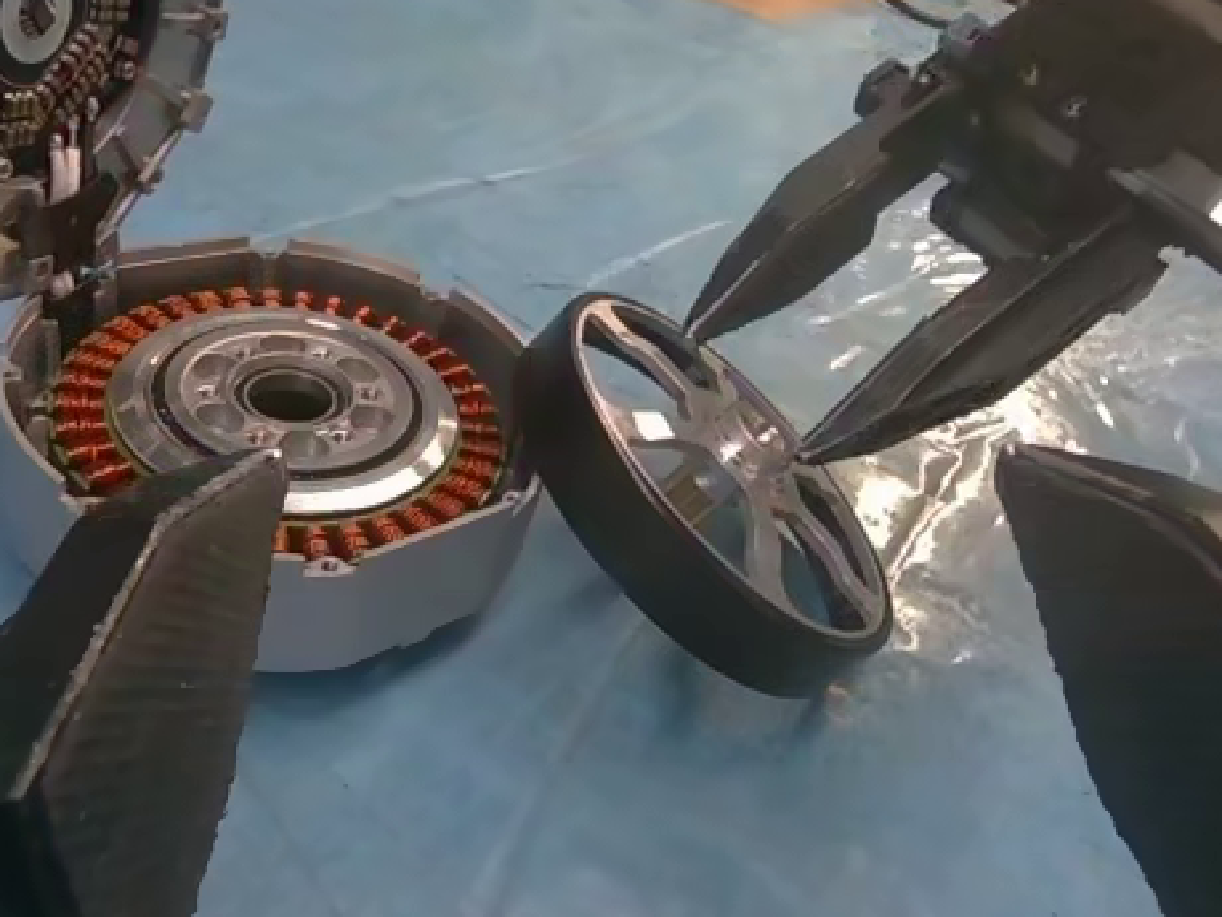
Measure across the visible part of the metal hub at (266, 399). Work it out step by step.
Physical span: about 5.7 cm
Edge pixels: (130, 354), (450, 461)
Span in pixels = sqrt((450 - 130)^2 + (461 - 354)^2) = 337 px
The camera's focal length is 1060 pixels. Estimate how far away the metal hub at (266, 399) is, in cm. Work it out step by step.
Distance from the camera = focal length * physical span / span in pixels = 1060 * 5.7 / 337 = 17.9 cm
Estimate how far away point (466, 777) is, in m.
0.166
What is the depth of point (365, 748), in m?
0.167
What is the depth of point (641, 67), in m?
0.495
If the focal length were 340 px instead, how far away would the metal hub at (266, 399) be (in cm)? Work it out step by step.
Distance from the camera = focal length * physical span / span in pixels = 340 * 5.7 / 337 = 5.8 cm
